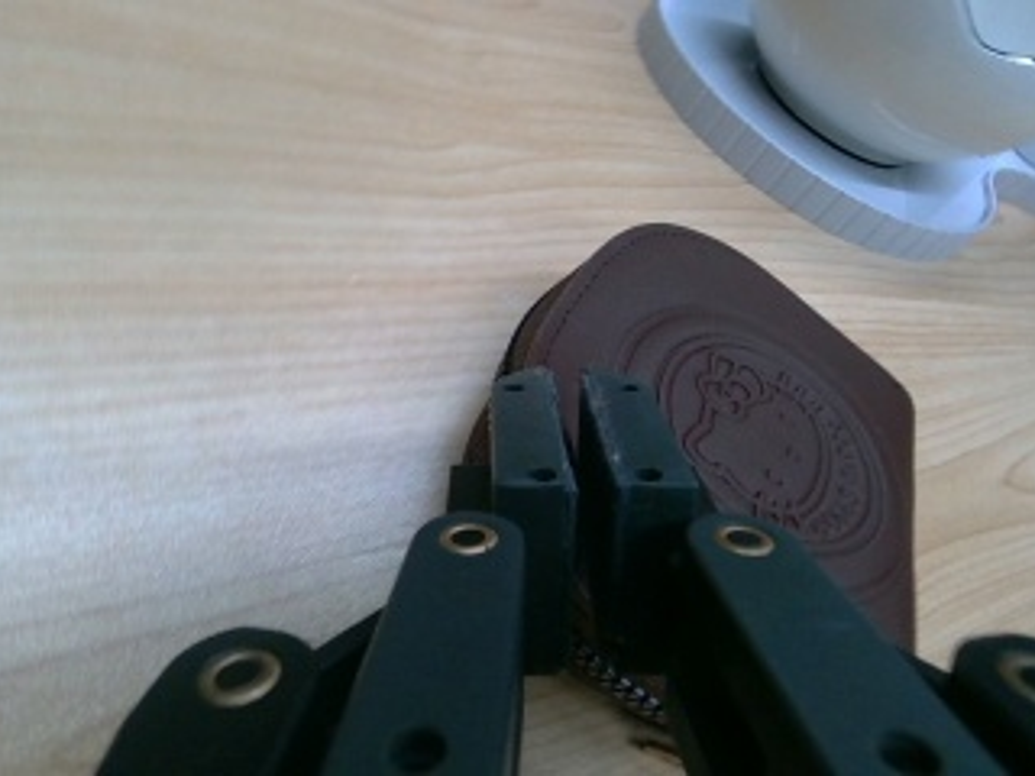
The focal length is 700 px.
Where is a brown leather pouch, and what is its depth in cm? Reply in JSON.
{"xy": [667, 315], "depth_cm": 16.4}
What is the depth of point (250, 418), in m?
0.129
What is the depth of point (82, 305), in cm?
12.9
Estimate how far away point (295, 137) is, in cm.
17.5
